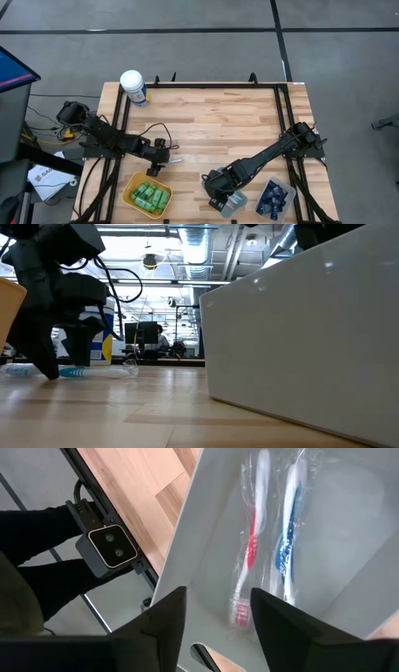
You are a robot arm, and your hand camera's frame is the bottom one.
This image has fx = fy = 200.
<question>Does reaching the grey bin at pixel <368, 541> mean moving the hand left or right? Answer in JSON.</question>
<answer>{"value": "right"}</answer>
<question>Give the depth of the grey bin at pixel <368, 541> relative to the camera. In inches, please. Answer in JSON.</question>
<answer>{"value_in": 6.1}</answer>
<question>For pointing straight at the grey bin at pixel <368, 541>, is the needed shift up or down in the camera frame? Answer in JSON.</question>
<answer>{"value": "up"}</answer>
